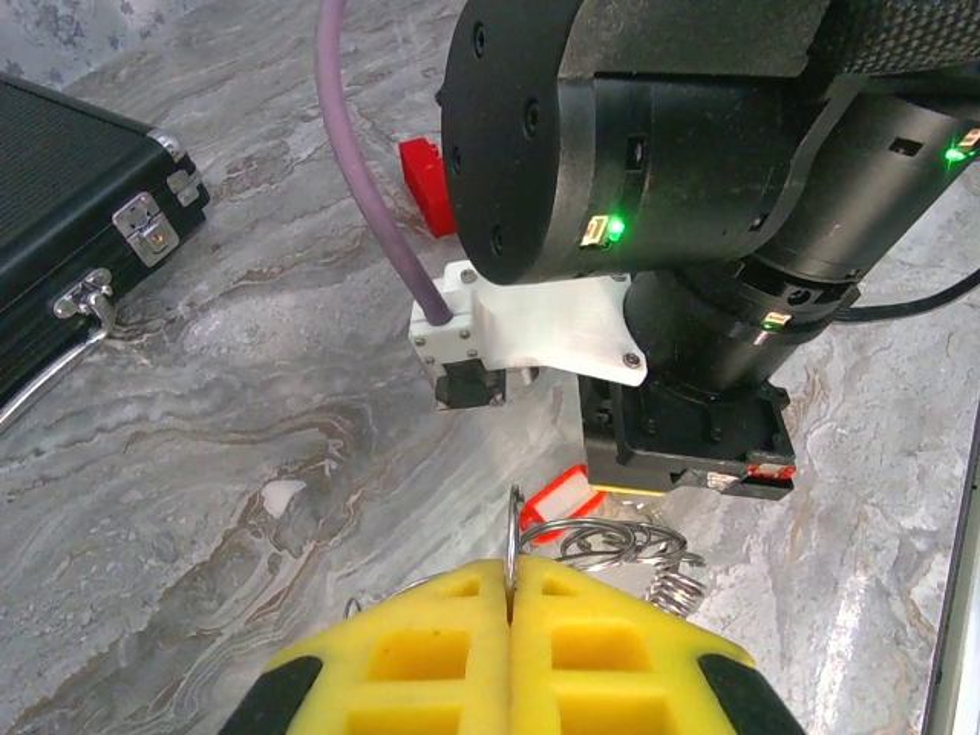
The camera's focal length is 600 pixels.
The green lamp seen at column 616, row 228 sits 67 mm from the gripper's fingertips.
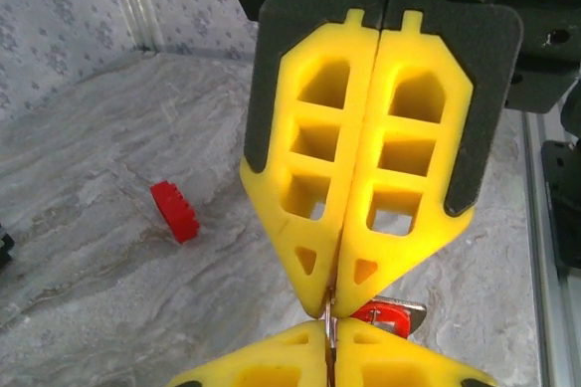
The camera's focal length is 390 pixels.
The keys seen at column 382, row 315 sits 20 mm from the gripper's fingertips.
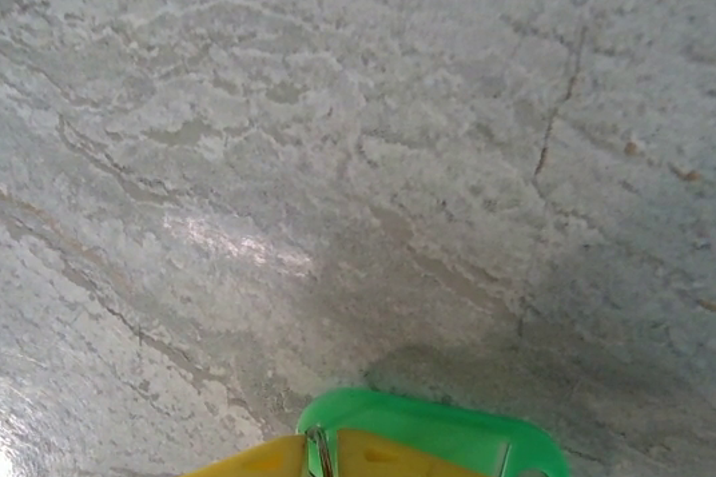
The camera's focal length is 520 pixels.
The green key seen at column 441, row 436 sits 21 mm from the gripper's fingertips.
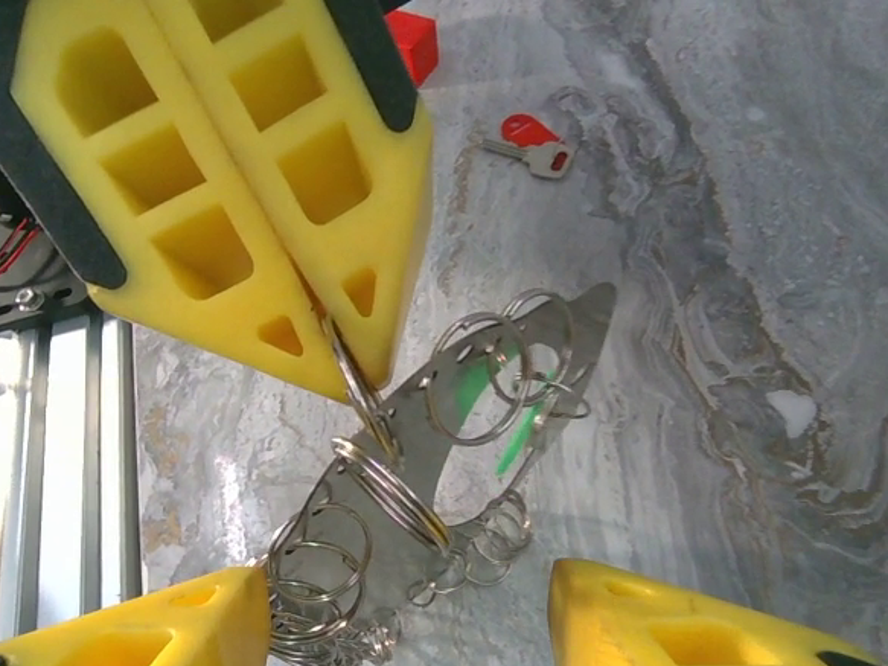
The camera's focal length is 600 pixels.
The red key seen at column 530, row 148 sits 297 mm from the gripper's fingertips.
